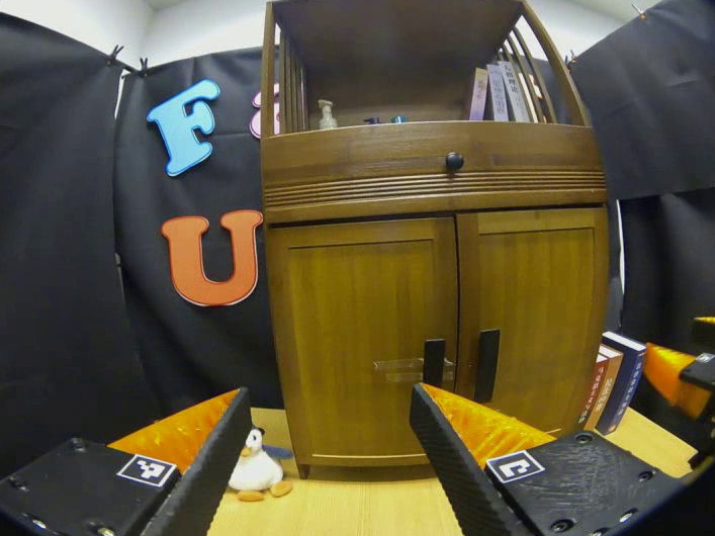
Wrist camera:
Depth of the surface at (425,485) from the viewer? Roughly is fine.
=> 50 centimeters.
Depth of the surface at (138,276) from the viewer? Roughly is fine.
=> 79 centimeters.
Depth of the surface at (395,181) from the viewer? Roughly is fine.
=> 42 centimeters.
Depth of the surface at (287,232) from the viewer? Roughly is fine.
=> 43 centimeters.
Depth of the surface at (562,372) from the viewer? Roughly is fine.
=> 42 centimeters.
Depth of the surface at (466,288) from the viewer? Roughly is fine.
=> 43 centimeters.
